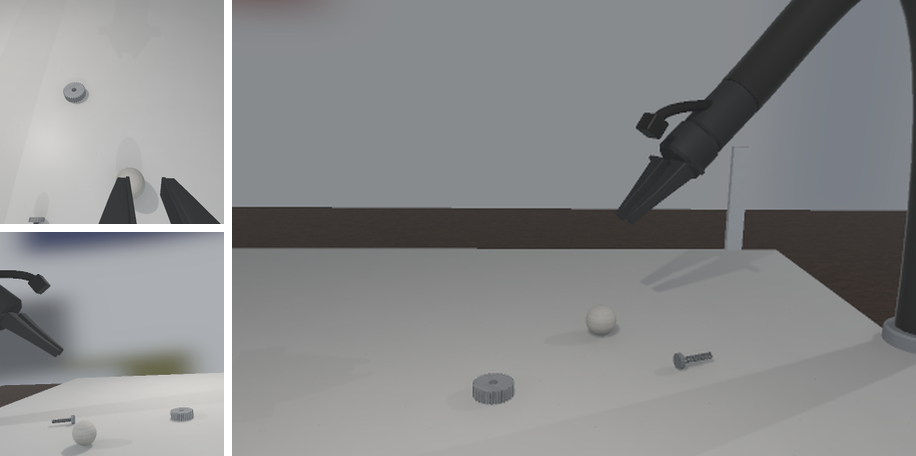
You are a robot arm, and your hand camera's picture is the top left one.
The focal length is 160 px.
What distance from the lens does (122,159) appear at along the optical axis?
10.49 inches

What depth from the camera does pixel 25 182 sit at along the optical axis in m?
0.249

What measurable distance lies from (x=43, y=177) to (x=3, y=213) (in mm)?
65

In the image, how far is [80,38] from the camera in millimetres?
454

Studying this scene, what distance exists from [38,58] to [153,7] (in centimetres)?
41.1

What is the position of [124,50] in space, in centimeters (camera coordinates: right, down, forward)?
(3.2, -15.9, 42.3)

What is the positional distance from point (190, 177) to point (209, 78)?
23.0cm

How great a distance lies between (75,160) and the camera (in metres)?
0.266

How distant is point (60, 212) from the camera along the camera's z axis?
0.743 ft

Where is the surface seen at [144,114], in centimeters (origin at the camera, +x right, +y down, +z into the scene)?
(6.1, 0.6, 31.3)

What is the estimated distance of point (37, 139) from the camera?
0.288 m

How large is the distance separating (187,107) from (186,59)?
0.488 feet

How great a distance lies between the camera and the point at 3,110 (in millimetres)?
323

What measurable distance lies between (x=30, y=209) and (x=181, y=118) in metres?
0.285

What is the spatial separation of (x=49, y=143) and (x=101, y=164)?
0.098 m

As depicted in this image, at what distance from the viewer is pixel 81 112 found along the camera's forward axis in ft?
1.045

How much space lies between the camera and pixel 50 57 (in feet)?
1.352

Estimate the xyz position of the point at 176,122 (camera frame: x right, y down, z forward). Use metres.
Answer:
(0.120, 0.019, 0.304)
